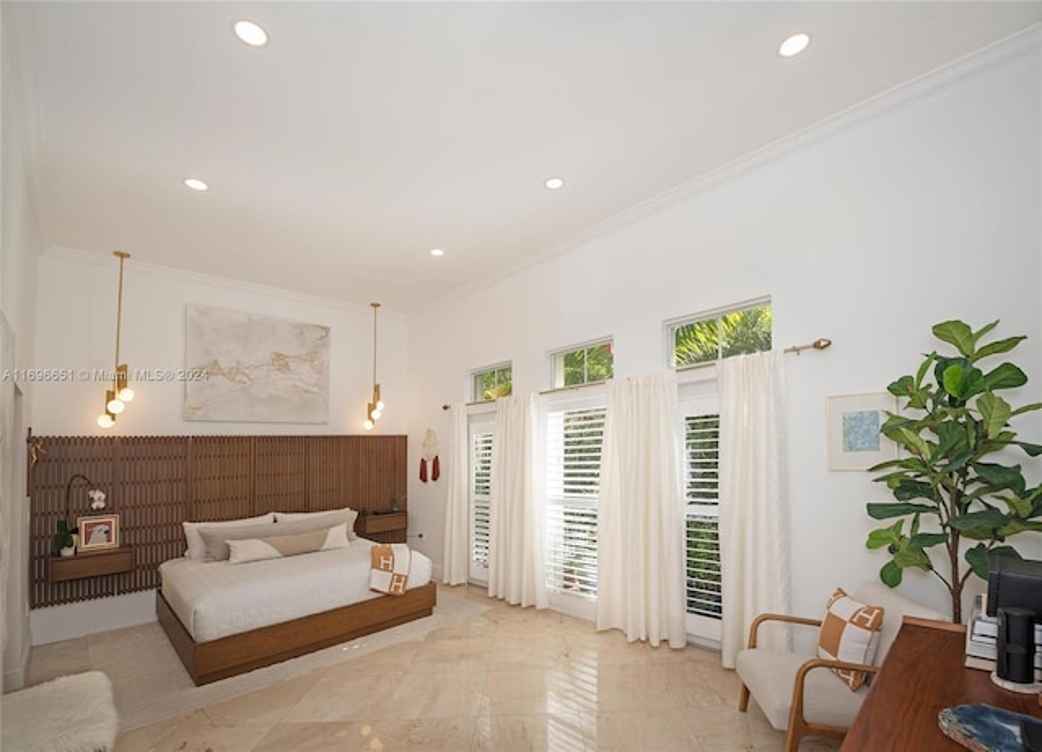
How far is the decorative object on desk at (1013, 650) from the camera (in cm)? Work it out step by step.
Opposite edges: (1010, 608), (1019, 692)
Physical span ≈ 28.0 cm
Span in pixels = √((1019 − 1010)² + (692 − 608)²) = 84 px
Focal length ≈ 540 px
Depth = focal length × physical span / span in pixels = 540 × 28.0 / 84 = 180.0 cm
